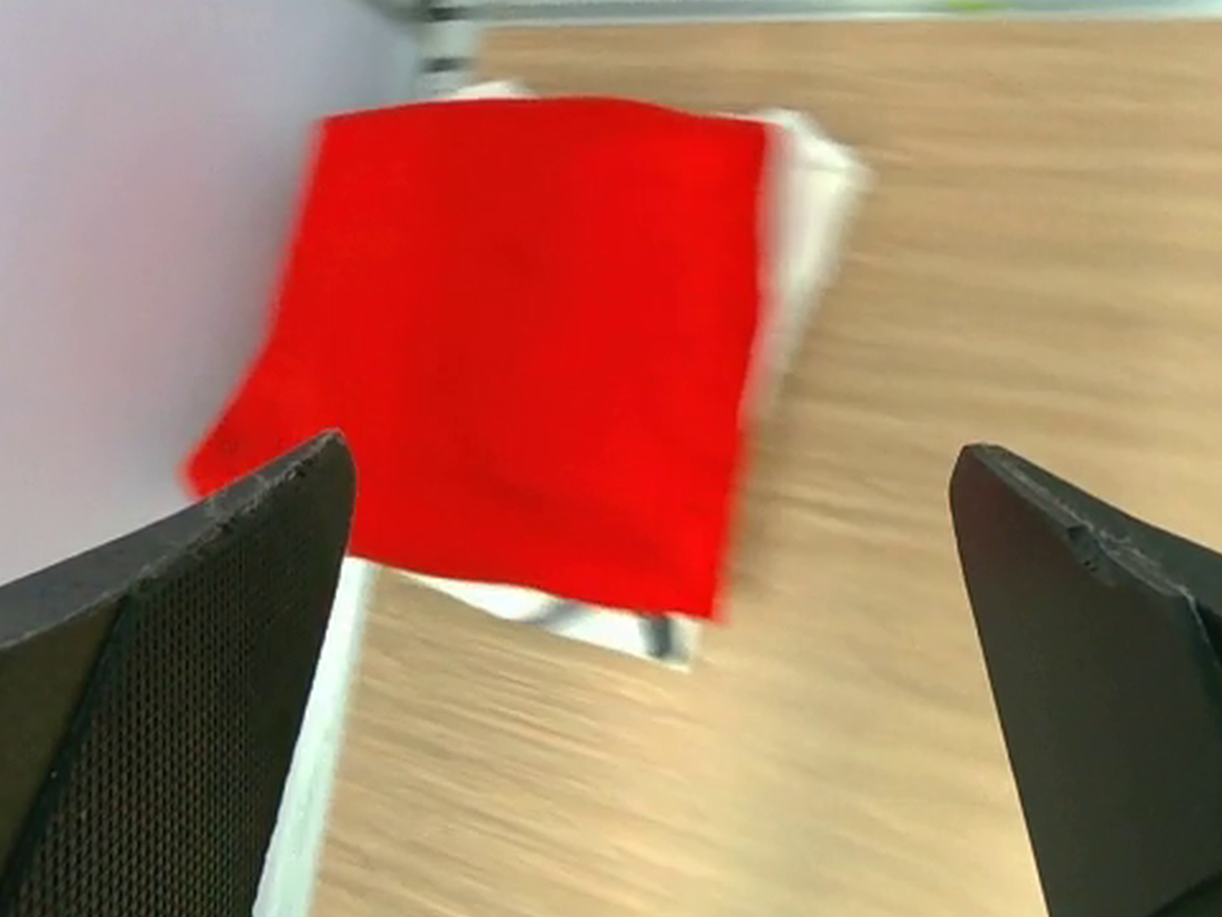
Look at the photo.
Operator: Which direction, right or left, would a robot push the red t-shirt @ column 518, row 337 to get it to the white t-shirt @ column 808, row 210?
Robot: Right
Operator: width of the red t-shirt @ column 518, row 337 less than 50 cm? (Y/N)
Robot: Y
